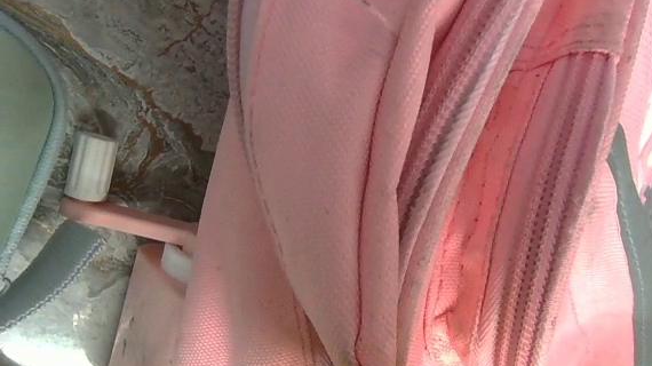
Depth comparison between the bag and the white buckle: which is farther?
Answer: The white buckle.
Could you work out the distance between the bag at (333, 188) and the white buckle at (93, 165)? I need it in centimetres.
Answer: 9.5 cm.
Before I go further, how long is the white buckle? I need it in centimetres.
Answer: 2.1 cm.
